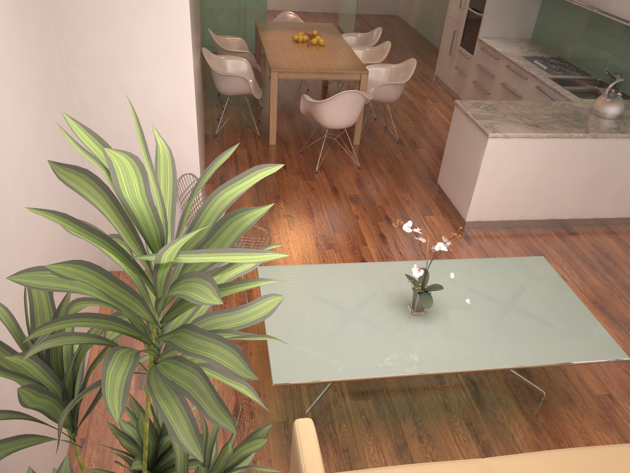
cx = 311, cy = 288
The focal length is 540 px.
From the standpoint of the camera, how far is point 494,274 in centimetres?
333

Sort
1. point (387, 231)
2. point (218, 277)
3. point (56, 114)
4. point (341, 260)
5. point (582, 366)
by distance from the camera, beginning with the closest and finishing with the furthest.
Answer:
point (218, 277), point (56, 114), point (582, 366), point (341, 260), point (387, 231)

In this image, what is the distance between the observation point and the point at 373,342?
2.78 m

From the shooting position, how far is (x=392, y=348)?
276 cm

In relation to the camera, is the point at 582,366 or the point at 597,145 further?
the point at 597,145

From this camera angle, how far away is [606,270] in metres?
4.47

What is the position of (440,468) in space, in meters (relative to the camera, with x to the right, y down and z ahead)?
(0.57, 0.79, 2.38)

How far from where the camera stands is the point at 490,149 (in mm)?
4367

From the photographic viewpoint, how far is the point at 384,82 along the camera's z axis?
247 inches

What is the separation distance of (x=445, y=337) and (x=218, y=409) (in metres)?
1.89

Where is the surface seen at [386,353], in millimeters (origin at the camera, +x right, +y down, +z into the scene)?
(376, 324, 2726)

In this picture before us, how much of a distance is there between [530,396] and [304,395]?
4.55 feet

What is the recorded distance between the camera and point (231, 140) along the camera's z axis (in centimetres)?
602

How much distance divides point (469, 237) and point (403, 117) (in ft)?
9.17

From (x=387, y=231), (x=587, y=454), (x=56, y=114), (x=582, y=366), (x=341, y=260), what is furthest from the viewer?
(x=387, y=231)

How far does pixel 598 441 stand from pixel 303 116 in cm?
504

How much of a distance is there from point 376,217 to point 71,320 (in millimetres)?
4010

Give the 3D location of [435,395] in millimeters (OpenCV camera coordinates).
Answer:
(753, 638, 3279)

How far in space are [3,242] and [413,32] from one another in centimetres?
1037

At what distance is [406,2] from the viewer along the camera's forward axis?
37.0 feet

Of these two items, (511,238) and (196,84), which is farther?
(511,238)

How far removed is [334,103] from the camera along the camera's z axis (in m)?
5.10

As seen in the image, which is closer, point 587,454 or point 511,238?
point 587,454
